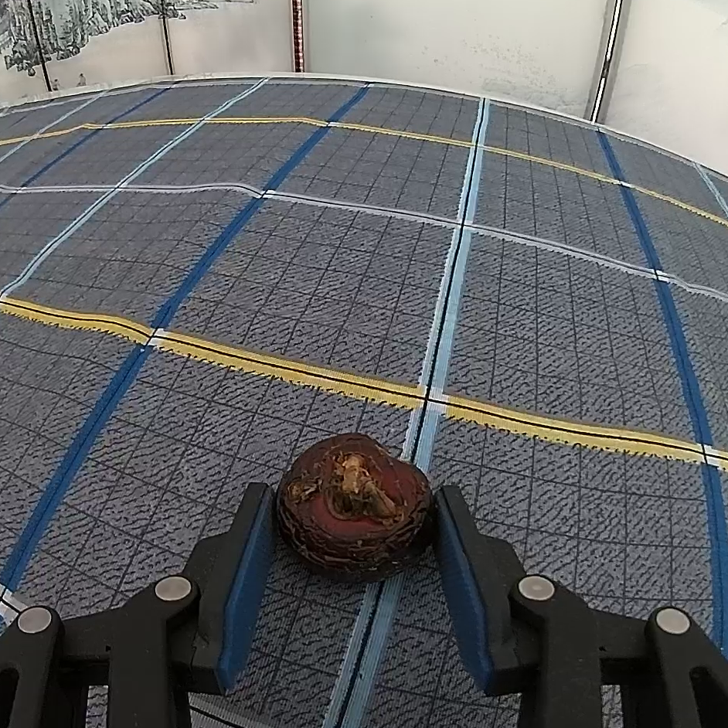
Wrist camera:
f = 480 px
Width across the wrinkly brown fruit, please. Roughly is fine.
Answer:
38 millimetres
